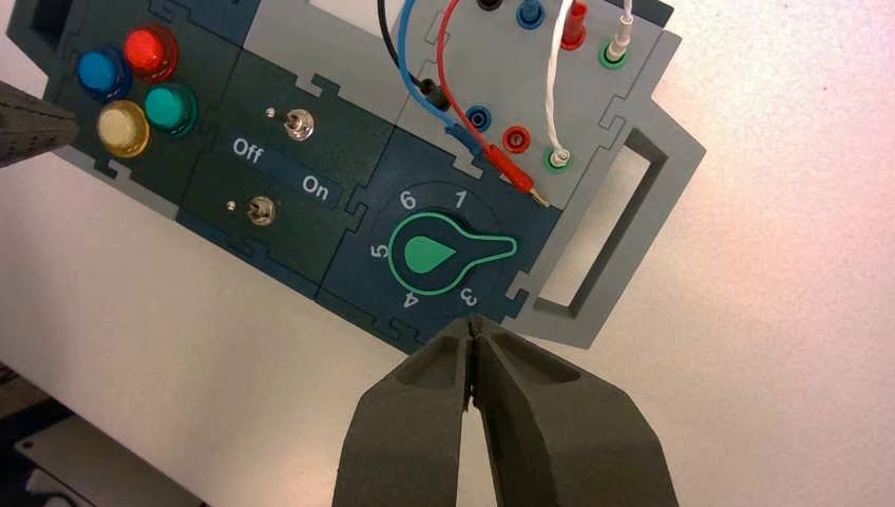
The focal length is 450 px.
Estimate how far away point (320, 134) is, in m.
0.241
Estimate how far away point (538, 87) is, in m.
0.221
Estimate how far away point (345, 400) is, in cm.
34.8
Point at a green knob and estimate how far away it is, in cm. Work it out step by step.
Location: (434, 254)
Opposite edges: (436, 294), (460, 225)
Apparent size = sqrt((460 - 436)**2 + (294 - 225)**2) = 73 px
Actual size ~ 3.6 cm
Distance from the camera = focal length * actual size / apparent size = 450 * 3.6 / 73 = 22.2 cm
